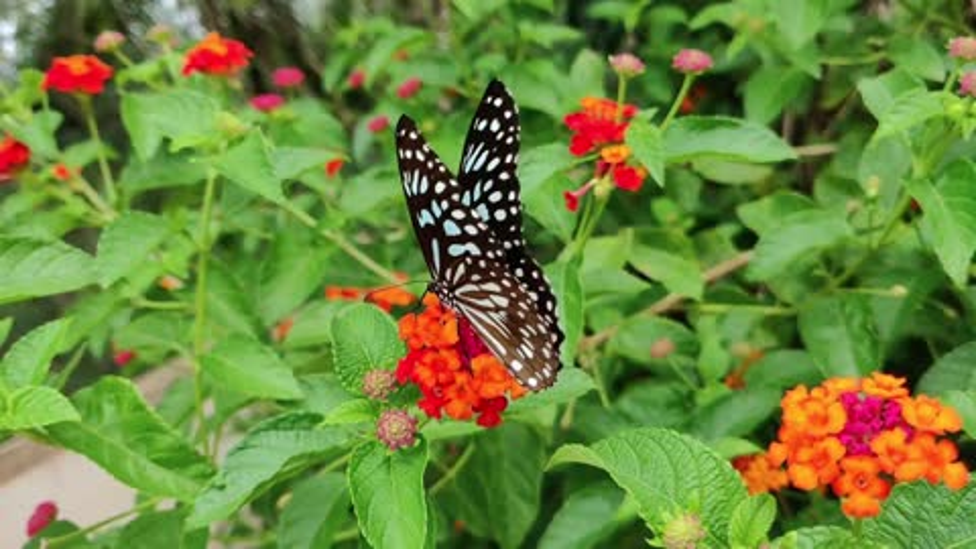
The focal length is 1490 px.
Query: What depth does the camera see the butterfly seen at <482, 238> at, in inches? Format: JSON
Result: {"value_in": 11.6}
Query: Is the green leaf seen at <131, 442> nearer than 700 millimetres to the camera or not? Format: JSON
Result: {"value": true}
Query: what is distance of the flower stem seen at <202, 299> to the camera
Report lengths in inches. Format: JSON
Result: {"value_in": 14.1}
